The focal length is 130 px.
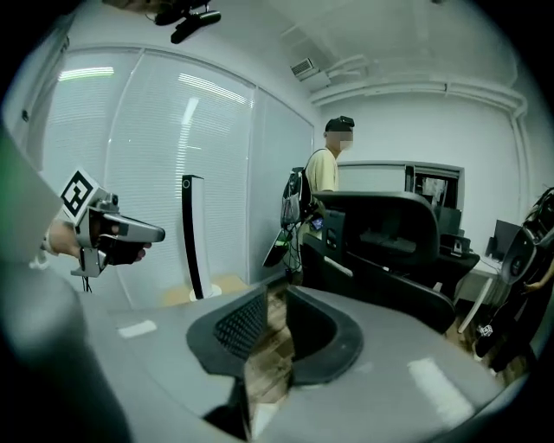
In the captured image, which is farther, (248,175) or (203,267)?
(248,175)

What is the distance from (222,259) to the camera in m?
1.158

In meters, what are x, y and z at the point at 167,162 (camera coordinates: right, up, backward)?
(-0.763, 0.416, -0.717)

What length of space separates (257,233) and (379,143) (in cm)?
200.1

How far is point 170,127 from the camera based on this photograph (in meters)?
0.661

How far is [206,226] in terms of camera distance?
39.49 inches

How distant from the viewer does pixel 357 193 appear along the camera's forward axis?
19.8 centimetres

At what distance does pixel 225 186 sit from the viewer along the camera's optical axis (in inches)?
41.73

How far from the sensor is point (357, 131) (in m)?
1.511

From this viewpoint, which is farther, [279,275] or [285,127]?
[279,275]

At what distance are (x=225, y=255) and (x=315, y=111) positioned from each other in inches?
95.92

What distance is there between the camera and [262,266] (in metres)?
1.536

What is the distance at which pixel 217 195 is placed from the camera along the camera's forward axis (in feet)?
3.376

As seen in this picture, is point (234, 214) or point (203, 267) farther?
point (234, 214)

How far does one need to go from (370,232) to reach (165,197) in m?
1.119

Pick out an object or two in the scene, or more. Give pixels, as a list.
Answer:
- frosted glass wall (131,155)

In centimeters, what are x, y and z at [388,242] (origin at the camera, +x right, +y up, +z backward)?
(21.5, -4.1, -20.6)

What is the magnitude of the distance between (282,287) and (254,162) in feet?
4.902
